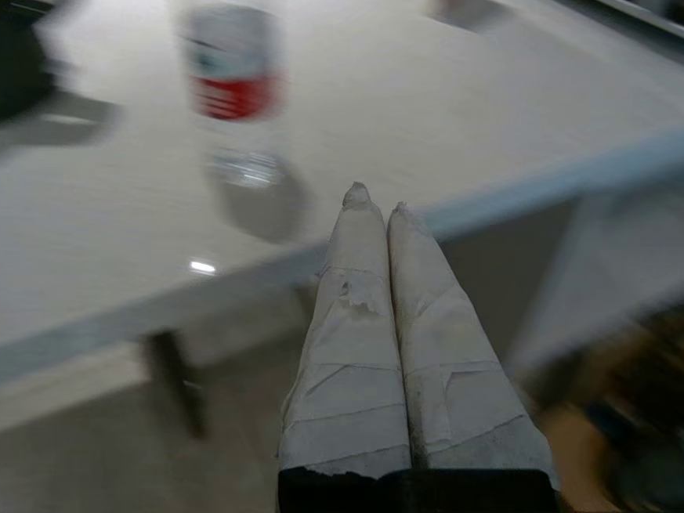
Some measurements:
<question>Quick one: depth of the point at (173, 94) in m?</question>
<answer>0.464</answer>
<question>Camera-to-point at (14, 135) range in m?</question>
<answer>0.410</answer>
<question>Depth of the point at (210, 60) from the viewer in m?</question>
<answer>0.320</answer>
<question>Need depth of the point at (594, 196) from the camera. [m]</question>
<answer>0.482</answer>
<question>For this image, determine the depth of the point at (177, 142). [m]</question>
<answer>0.416</answer>
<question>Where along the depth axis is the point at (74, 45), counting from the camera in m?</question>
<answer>0.515</answer>
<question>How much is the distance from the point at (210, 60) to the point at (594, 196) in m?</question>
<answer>0.370</answer>
